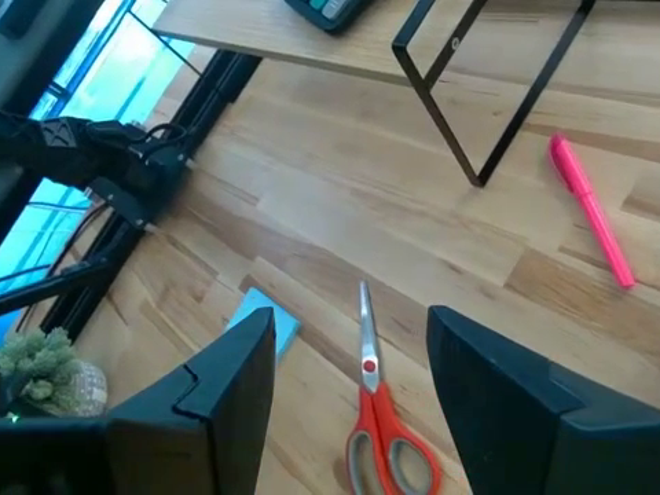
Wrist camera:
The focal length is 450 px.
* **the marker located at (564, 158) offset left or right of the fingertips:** right: 18.9cm
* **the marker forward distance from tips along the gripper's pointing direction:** 26.6cm
